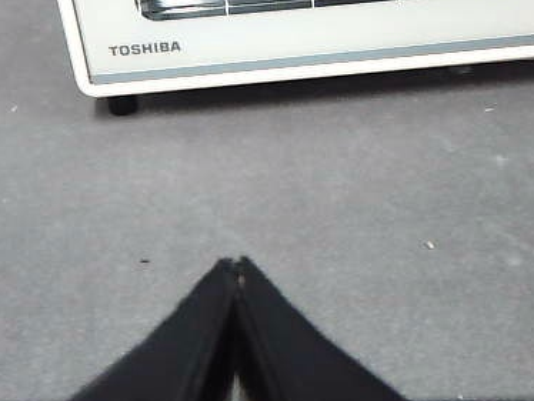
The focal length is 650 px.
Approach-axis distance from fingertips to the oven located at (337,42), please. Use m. 0.276 metres in the pointing direction.
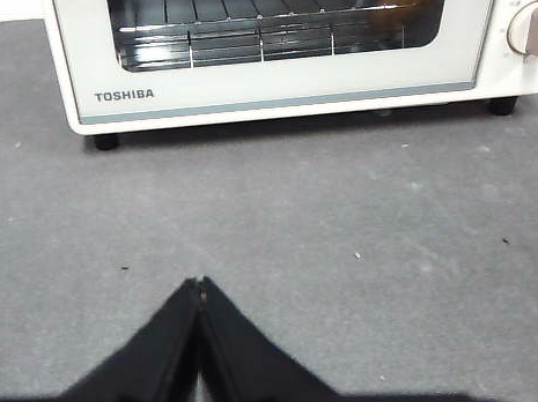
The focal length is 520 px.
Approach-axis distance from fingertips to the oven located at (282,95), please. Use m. 0.276 metres in the pointing direction.
